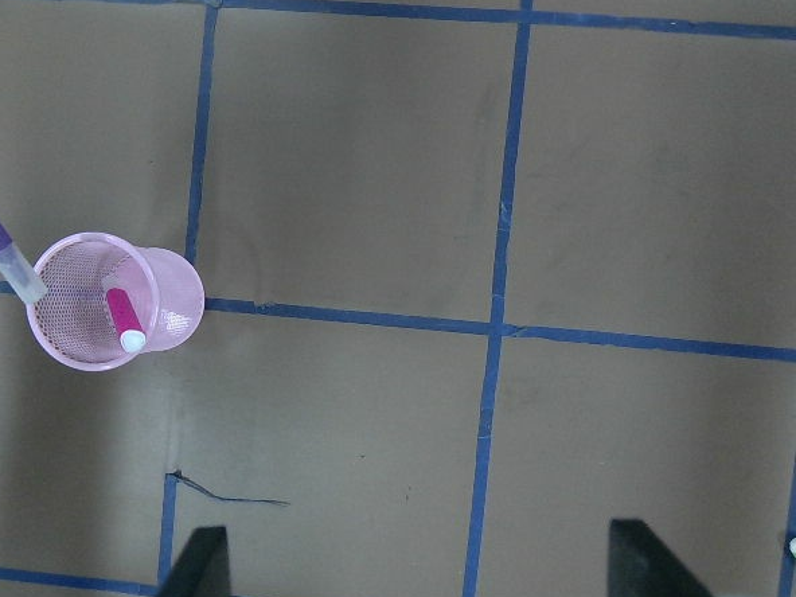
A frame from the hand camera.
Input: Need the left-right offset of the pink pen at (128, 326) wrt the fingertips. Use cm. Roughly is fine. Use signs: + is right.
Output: -16
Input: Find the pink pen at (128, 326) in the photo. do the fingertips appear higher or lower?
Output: lower
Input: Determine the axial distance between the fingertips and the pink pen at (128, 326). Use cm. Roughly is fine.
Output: 24
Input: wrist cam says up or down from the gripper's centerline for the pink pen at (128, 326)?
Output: up
